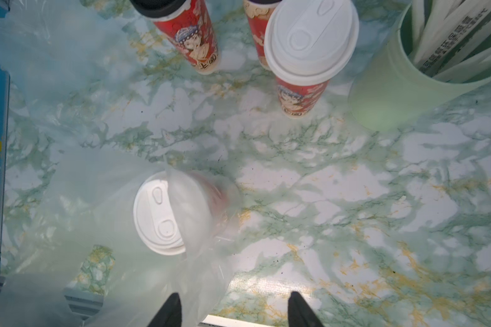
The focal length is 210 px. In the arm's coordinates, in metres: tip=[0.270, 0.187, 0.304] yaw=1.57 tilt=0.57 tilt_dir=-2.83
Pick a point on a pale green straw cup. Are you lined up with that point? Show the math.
Pale green straw cup: pixel (404, 85)
Spot straight below the gripper: (260, 227)
Gap right in the image ~ 0.158 m
Gap up in the image ~ 0.158 m
Image right, in the arm's axes = (cos(yaw), sin(yaw)) = (cos(1.57), sin(1.57)) = (0.001, 1.000)
Image up, in the arm's axes = (-sin(yaw), cos(yaw)) = (-1.000, 0.001)
Move = gap right * image right + gap up * image up = 0.158 * (0.001, 1.000) + 0.158 * (-1.000, 0.001) = (-0.158, 0.158) m
Goal = tip + move = (0.270, 0.187) + (-0.158, 0.158) = (0.112, 0.345) m
Distance to move = sqrt((-0.158)**2 + 0.158**2) = 0.223 m
Lined up (within 0.02 m)? 0.223 >= 0.02, so no
